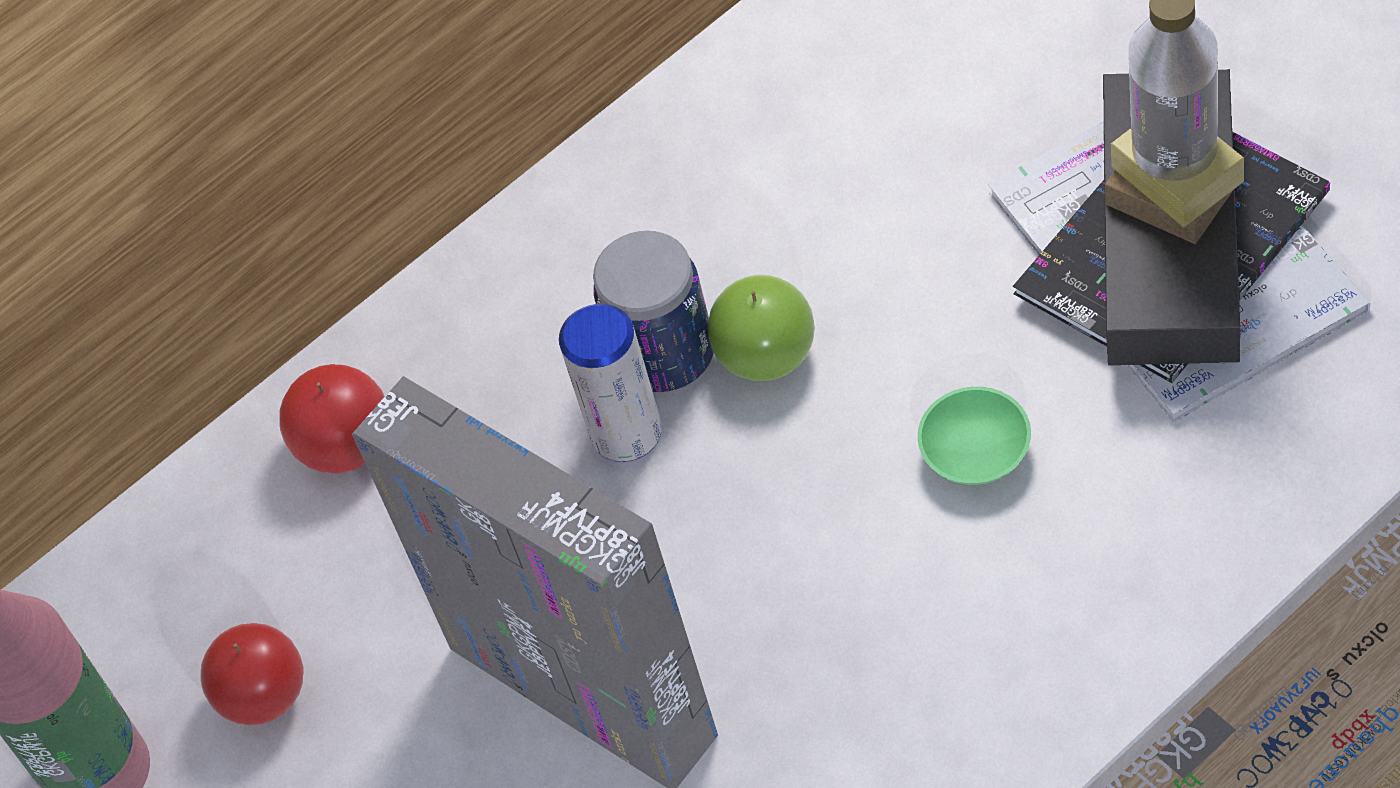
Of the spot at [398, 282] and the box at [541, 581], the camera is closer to the box at [541, 581].
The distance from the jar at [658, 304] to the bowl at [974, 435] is 0.24 m.
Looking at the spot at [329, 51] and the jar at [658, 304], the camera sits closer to the jar at [658, 304].
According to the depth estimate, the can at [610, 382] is 2.08 m from the camera.
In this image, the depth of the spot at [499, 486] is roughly 1.83 m.
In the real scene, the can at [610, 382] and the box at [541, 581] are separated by 0.26 m, point to point.
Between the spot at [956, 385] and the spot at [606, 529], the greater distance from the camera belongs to the spot at [956, 385].
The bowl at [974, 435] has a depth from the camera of 2.13 m.
